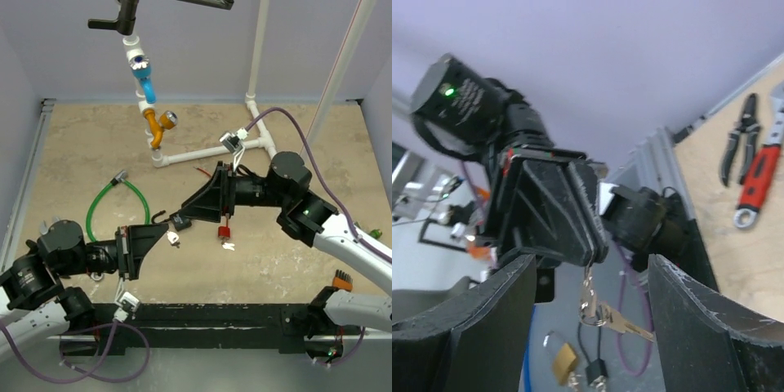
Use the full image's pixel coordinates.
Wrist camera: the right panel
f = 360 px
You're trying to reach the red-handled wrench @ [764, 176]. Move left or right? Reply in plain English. The lateral correction needed for the red-handled wrench @ [764, 176] is to the right.
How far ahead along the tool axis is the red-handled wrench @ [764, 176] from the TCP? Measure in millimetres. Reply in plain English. Ignoring sideways offset, the red-handled wrench @ [764, 176] is ahead of the fingertips along the tool axis by 280 millimetres.
